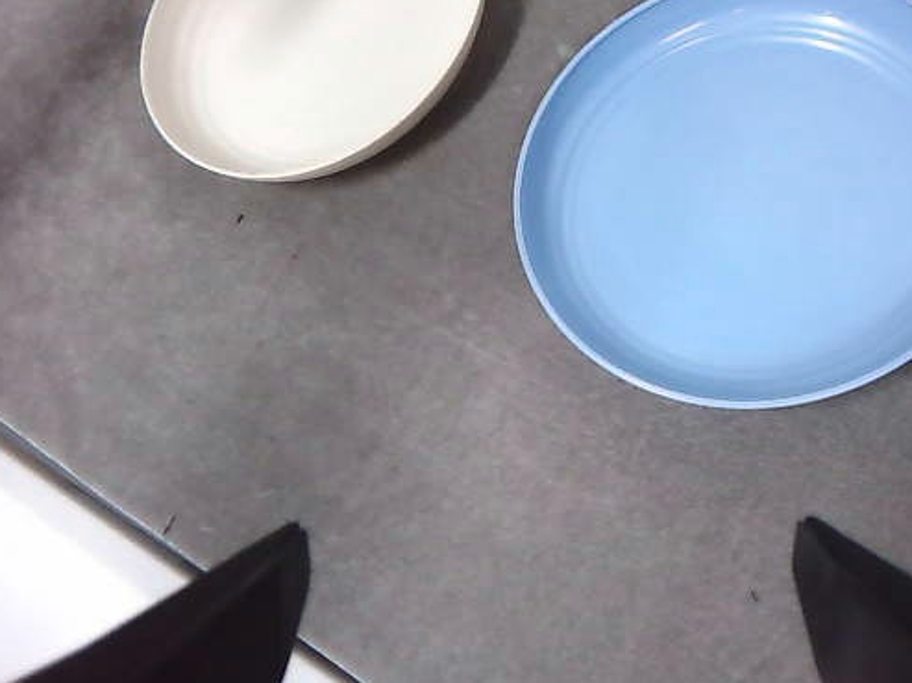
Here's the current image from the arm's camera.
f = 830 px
Operator: Placing a thin print of this photo face up on a lightbox and looking down, which side would the white plate at x=308, y=26 appear on: left or right?
Robot: left
Operator: With columns numbered from the right edge, is the column shift that would bring the blue plate at x=768, y=169 to the centre positive or negative?
Robot: positive
